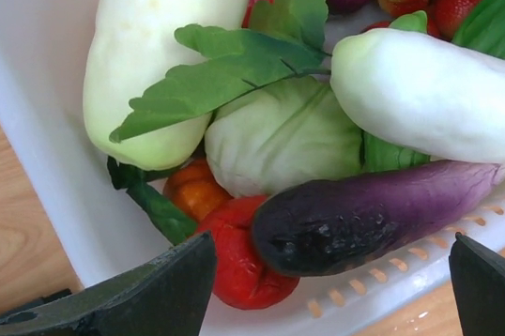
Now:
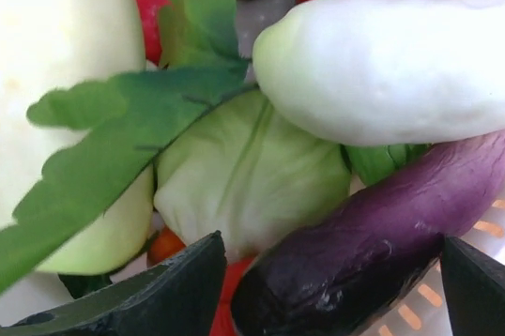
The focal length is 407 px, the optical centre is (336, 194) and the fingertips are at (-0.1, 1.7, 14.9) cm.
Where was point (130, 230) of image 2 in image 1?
[182, 144]
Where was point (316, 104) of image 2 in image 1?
[368, 96]
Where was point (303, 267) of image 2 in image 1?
[318, 201]
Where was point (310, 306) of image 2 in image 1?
[316, 228]
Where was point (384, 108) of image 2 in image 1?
[414, 114]
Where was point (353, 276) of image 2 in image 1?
[351, 219]
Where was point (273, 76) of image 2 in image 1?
[346, 68]
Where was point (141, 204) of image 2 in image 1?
[199, 127]
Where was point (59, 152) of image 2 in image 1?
[183, 65]
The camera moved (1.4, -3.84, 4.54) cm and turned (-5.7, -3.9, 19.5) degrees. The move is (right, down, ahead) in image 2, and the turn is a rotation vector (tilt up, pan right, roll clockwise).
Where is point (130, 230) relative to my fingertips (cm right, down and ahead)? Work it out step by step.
Same point in image 1: (182, 144)
Lens distortion: small
Without the rotation = (182, 144) rotated by (5.7, 3.9, -19.5) degrees = (197, 154)
Parallax in y = 154 - 230 = -76 px
Pixels from centre = 154 - 194 = -40 px
Depth = (focal length × move down - pixels from centre × move ahead) / parallax = (407 × (-3.84) - (-40) × 4.54) / (-76) = (-1562.88 - (-181.6)) / (-76) = -1381.28 / (-76) = 18.2 cm
Right of the camera = (x - centre x) × depth / focal length = (130 - 336) × 18.2 / 407 = -9.2 cm
Down from the camera = (y - centre y) × depth / focal length = (230 - 194) × 18.2 / 407 = 1.6 cm
Offset = (right, down, depth) - fingertips = (-9.2, 1.6, 18.2) - (-0.1, 1.7, 14.9) = (-9.1, -0.1, 3.3) cm
Is that point where the fingertips would close? no
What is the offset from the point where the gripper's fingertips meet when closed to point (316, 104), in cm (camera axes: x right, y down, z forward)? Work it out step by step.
Same point in image 1: (368, 96)
Lens distortion: small
Without the rotation = (368, 96) rotated by (5.7, 3.9, -19.5) degrees = (354, 42)
Parallax in y = 42 - 104 = -62 px
Pixels from centre = 42 - 194 = -152 px
Depth = (focal length × move down - pixels from centre × move ahead) / parallax = (407 × (-3.84) - (-152) × 4.54) / (-62) = (-1562.88 - (-690.08)) / (-62) = -872.8 / (-62) = 14.1 cm
Right of the camera = (x - centre x) × depth / focal length = (316 - 336) × 14.1 / 407 = -0.7 cm
Down from the camera = (y - centre y) × depth / focal length = (104 - 194) × 14.1 / 407 = -3.1 cm
Offset = (right, down, depth) - fingertips = (-0.7, -3.1, 14.1) - (-0.1, 1.7, 14.9) = (-0.6, -4.8, -0.8) cm
Is that point where the fingertips would close? no
